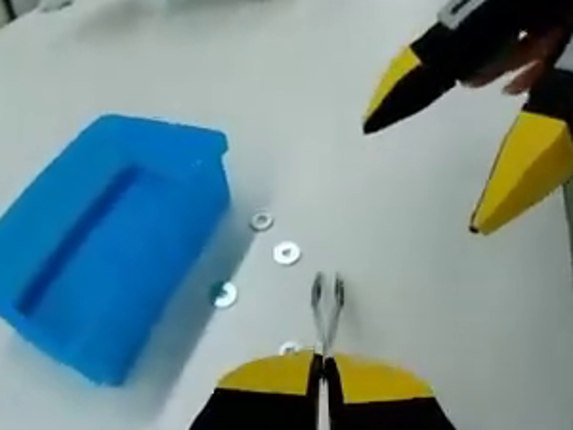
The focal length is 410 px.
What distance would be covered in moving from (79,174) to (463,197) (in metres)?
0.280

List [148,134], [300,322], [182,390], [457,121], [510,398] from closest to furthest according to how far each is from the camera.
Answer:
[510,398], [182,390], [300,322], [148,134], [457,121]

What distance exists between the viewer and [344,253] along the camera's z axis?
0.248m

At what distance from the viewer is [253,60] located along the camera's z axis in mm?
434

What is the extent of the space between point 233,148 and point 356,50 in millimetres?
206

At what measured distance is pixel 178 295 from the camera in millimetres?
241

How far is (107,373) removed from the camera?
18.9 centimetres

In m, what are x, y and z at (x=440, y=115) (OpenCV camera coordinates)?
(0.136, -0.086, 0.329)

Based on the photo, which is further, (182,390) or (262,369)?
(182,390)

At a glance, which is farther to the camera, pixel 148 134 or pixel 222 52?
pixel 222 52

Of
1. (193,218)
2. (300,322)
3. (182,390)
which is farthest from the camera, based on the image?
(193,218)

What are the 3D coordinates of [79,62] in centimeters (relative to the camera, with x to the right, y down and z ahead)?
(-31.0, -21.0, 50.3)

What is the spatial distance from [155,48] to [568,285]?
0.531 metres

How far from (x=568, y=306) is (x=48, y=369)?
317 millimetres

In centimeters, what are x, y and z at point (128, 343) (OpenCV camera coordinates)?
(-8.7, 7.2, 20.4)

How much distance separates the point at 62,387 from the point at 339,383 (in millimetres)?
194

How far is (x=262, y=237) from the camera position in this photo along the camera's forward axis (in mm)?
264

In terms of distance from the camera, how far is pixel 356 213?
0.880 ft

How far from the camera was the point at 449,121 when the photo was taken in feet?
1.054

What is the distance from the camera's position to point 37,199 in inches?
9.56

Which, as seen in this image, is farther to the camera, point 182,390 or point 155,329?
point 155,329

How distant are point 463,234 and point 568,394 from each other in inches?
4.91

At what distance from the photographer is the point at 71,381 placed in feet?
0.670
